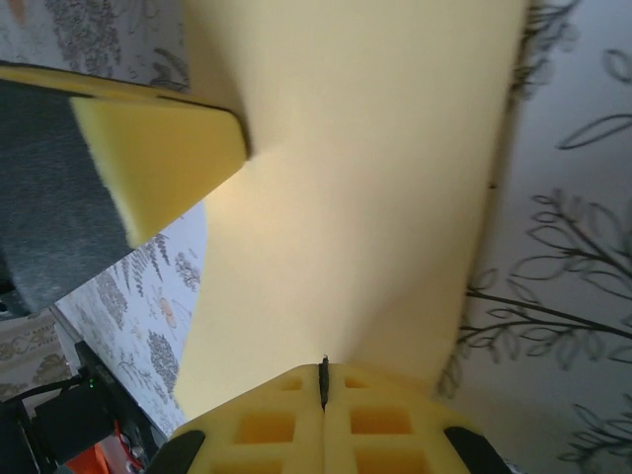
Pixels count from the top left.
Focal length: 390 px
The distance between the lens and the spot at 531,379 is 7.2 centimeters.
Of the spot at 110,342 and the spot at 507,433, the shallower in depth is the spot at 507,433.
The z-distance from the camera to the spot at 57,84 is 8.8 centimeters.
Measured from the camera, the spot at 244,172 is 11.5 centimeters away.
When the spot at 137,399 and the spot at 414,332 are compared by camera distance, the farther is the spot at 137,399.
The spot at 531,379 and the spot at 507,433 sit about 1.6 centimeters from each other.
